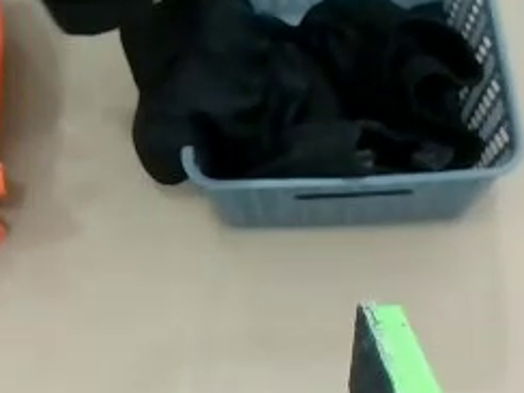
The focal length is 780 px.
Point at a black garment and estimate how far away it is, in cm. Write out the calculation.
Pixel: (348, 93)
Endpoints: (130, 68), (472, 53)
Apparent size = sqrt((472 - 130)**2 + (68 - 53)**2) = 342 px
Real size ~ 25.0 cm
Depth = focal length * real size / apparent size = 780 * 25.0 / 342 = 57.0 cm
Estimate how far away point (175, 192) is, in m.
0.630
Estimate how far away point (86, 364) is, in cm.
58.7
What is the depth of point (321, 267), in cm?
58.8
